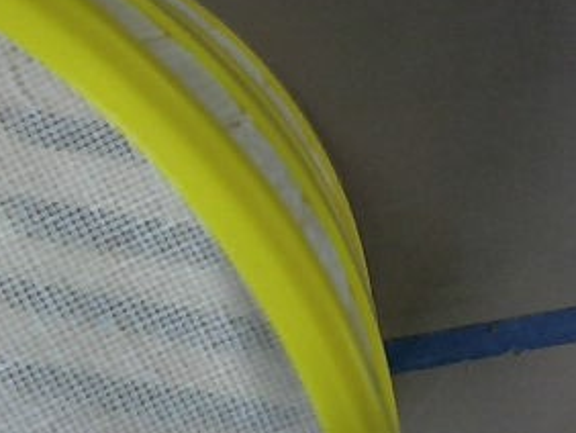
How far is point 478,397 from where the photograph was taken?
0.851 ft

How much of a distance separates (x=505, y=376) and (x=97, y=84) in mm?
176

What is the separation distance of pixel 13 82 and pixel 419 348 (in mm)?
147

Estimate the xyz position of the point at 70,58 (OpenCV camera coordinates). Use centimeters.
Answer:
(-2.6, -1.9, 11.3)

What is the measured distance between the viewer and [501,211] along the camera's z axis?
0.25m

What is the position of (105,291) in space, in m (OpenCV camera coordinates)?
(-0.029, 0.012, 0.153)

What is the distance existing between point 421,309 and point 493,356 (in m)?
0.02

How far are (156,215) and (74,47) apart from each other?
0.134 ft

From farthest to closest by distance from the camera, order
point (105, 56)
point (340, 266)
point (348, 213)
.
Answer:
point (348, 213) → point (340, 266) → point (105, 56)

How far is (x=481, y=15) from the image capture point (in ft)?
0.77

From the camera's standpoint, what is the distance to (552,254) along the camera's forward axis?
0.25 meters

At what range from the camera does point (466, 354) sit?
0.26 metres

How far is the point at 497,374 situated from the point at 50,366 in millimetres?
139

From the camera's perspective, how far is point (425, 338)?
0.26 meters

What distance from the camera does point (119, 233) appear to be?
150mm

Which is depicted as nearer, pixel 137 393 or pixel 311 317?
pixel 311 317

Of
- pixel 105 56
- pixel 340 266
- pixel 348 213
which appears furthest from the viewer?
pixel 348 213

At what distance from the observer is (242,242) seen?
118 millimetres

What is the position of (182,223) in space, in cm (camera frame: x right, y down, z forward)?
(-1.6, 0.1, 14.7)

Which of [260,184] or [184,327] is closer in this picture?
[260,184]

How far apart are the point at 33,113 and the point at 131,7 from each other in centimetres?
2.4

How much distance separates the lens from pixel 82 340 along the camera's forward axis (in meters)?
0.16
